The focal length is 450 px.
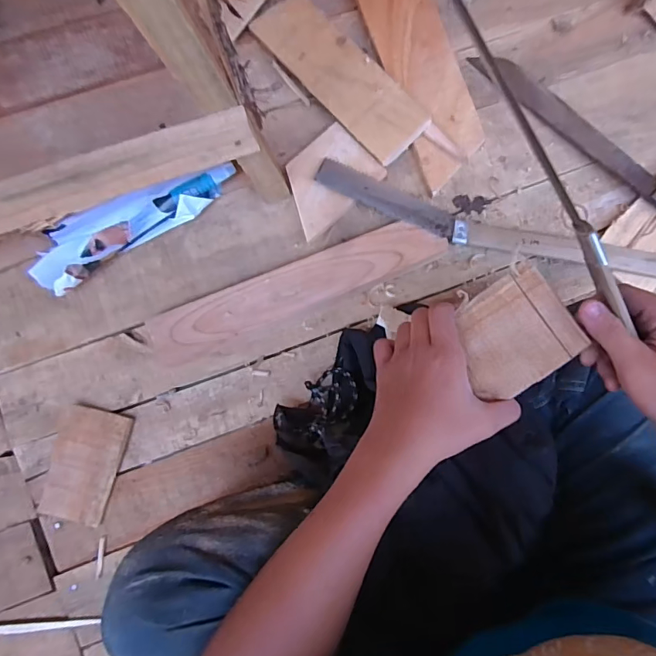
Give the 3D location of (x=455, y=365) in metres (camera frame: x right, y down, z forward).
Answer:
(0.100, 0.029, 0.339)

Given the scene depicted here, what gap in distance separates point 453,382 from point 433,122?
400 mm

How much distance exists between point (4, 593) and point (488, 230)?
73.2 cm

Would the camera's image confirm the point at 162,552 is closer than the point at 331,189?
Yes

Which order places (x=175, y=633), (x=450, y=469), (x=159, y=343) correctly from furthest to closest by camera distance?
(x=159, y=343)
(x=450, y=469)
(x=175, y=633)

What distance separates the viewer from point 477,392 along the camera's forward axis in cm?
35.3

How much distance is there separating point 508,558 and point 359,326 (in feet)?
1.03

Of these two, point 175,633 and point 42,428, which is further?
point 42,428

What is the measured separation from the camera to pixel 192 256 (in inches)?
23.84

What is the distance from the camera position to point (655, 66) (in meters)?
0.59

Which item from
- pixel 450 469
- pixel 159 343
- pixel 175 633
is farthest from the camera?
pixel 159 343

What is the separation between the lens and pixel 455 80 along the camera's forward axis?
1.939ft

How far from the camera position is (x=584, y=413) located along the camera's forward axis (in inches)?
15.32

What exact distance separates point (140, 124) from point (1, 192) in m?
0.26

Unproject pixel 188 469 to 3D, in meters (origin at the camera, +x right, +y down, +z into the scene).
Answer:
(-0.168, 0.177, 0.583)

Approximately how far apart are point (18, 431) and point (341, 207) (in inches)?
18.90

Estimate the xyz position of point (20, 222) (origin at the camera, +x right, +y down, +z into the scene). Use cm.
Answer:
(-26.2, -9.0, 43.8)

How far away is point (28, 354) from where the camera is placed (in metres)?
0.60

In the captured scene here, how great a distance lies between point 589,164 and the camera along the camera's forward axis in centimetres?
58.0

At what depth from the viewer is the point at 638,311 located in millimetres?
289

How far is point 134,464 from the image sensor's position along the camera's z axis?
59.1cm

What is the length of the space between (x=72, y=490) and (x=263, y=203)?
1.371 ft
